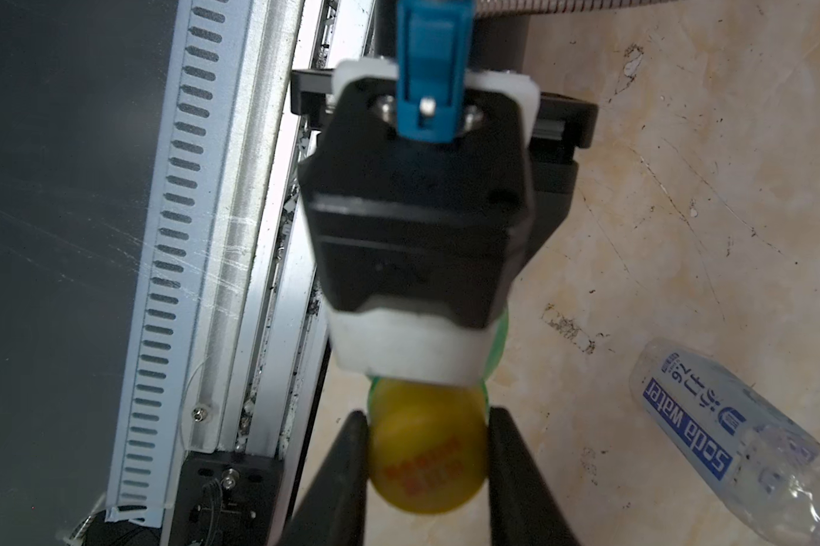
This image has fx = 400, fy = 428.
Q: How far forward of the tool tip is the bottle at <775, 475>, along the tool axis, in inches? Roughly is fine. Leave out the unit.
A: 3
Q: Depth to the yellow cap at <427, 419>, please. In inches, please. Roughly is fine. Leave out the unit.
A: 3
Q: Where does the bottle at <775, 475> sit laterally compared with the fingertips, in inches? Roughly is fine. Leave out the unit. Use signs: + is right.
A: +7
